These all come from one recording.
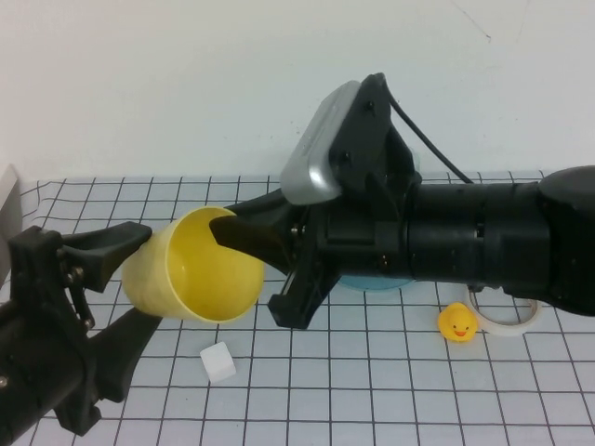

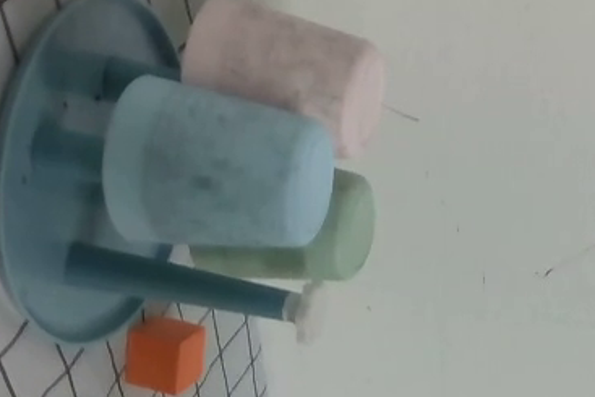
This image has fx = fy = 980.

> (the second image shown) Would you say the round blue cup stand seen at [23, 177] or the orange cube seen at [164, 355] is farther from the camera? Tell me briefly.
The orange cube is the more distant one.
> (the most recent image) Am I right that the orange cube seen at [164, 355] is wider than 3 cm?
yes
